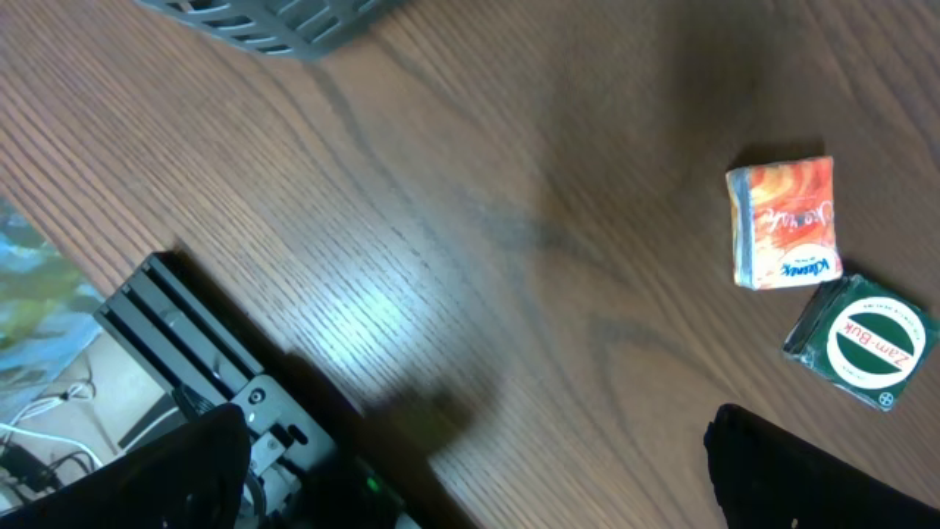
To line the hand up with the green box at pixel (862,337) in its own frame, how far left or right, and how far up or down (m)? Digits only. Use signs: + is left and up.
(-0.233, -0.090)
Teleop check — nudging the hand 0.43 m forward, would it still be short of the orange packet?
No.
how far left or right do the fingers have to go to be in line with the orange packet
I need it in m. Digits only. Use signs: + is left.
-0.177
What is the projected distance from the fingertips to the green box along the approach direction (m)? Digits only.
0.165
